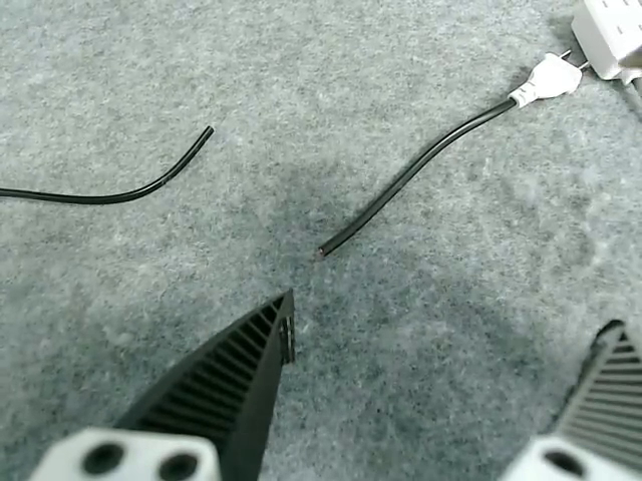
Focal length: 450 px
what depth is the spot at pixel column 598, row 376 at
[inches] Leave out the unit.
3.5
In terms of distance to the camera, which is greater: the loose plug at pixel column 551, row 75 or the spot at pixel column 484, row 451?
loose plug at pixel column 551, row 75
What's the distance to the spot at pixel column 398, row 390 from the camera position? [inches] Leave out the unit.
7.1
Depth reading at the spot at pixel column 76, row 178? [inches] Leave out the unit.
9.5
